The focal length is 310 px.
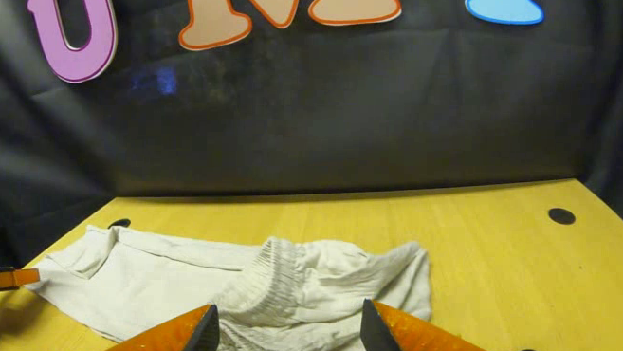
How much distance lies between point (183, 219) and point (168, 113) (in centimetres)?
22.5

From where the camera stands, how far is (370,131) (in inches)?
19.20

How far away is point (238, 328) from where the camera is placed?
0.771 ft

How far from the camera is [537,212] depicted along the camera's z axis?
1.392ft

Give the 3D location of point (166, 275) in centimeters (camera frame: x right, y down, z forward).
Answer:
(-19.7, 15.7, 36.4)

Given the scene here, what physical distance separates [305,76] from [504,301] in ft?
1.464

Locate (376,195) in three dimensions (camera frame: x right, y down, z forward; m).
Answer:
(0.124, 0.043, 0.564)

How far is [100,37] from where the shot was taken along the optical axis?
0.380 meters

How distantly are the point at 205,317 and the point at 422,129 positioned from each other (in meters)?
0.451

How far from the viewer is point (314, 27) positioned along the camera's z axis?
0.413 meters

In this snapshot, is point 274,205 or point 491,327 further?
point 274,205

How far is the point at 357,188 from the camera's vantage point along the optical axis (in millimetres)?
549

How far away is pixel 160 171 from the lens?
1.822 feet

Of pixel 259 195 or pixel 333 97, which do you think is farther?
pixel 259 195

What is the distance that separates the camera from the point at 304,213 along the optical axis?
525 mm

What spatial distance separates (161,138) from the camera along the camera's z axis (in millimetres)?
511

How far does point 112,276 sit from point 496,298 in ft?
1.705

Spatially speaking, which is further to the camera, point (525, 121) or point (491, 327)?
point (525, 121)

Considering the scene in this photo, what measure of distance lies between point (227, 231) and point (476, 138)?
46.4cm

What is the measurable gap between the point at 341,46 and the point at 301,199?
1.055ft

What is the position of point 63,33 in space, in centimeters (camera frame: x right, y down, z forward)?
(-45.5, -31.3, 36.6)
